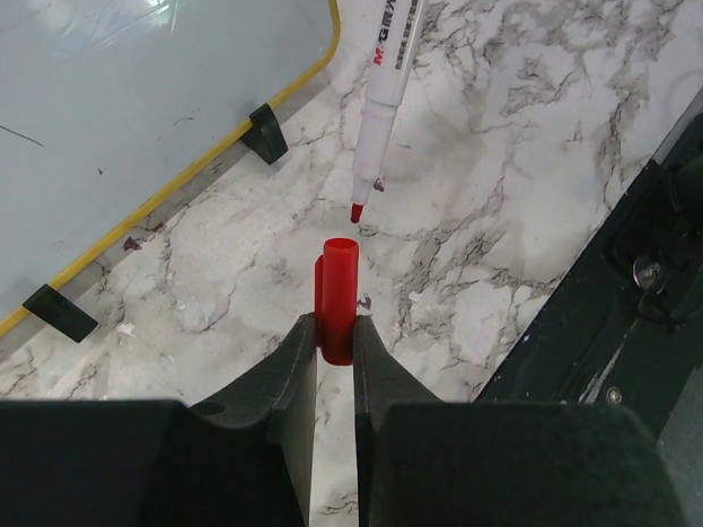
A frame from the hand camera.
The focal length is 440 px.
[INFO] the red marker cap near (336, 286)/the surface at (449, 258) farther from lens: The surface at (449, 258)
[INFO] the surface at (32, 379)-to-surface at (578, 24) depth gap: 16 centimetres
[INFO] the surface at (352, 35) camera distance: 31 centimetres
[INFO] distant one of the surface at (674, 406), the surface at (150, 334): The surface at (674, 406)
